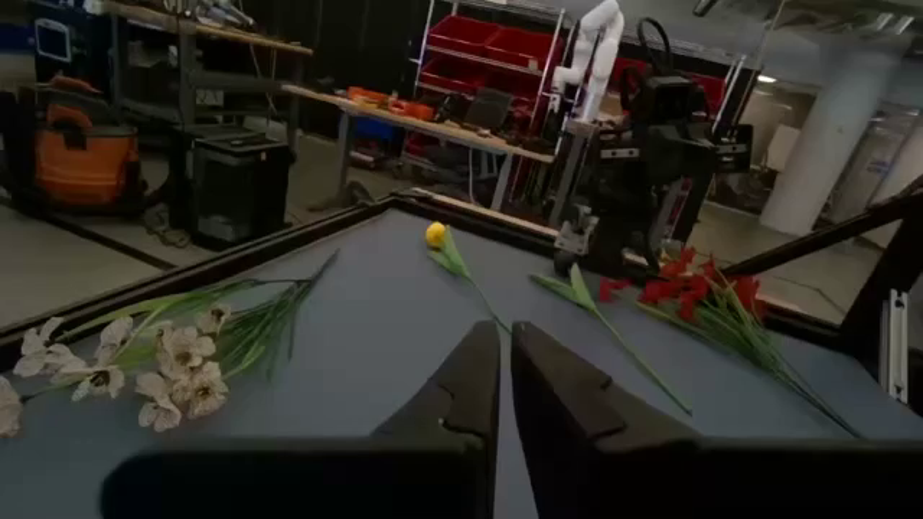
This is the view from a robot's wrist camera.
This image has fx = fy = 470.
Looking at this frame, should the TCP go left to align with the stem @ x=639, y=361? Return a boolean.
false
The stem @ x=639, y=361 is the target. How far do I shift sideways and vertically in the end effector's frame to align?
right by 17.6 cm / down by 21.3 cm
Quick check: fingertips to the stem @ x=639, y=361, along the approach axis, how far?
around 33.8 cm
